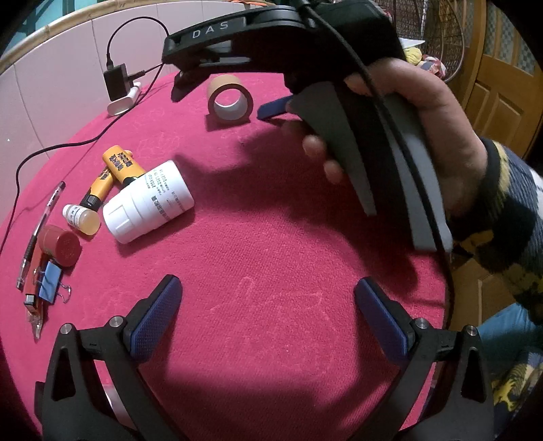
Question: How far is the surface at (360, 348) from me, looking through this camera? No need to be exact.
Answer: 0.09m

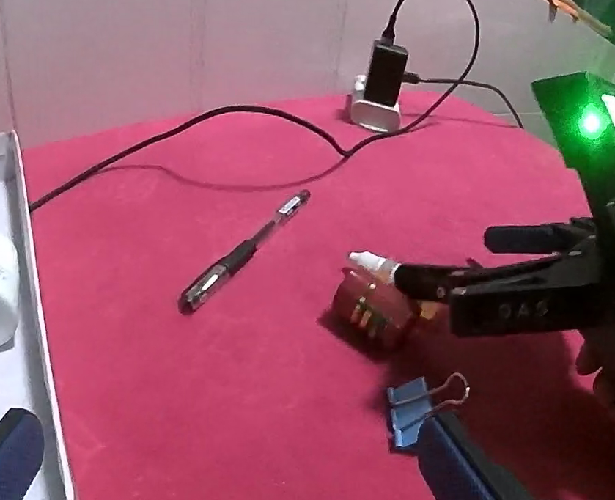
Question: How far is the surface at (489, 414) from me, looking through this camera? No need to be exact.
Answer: 0.21m

